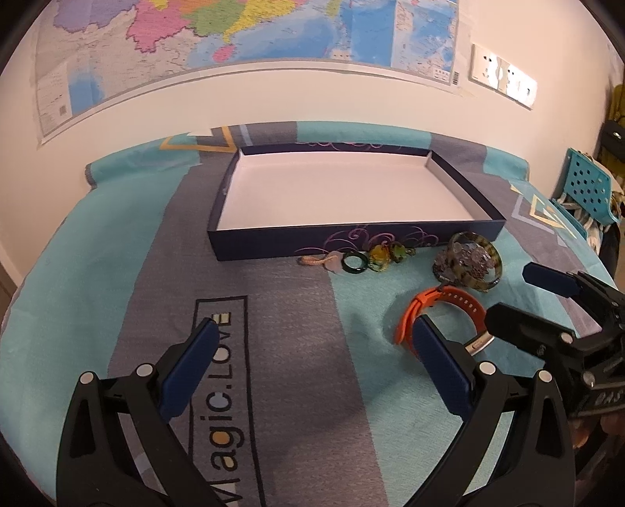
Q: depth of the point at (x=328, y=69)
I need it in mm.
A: Its depth is about 306 millimetres.
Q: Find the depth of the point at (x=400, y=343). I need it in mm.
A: Depth: 143 millimetres.
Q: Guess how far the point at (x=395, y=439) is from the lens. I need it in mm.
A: 97 millimetres, roughly.
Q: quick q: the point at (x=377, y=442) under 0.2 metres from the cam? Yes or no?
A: Yes
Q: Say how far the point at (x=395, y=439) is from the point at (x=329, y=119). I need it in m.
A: My estimate is 0.427 metres.
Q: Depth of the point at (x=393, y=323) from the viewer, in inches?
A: 6.1 inches.
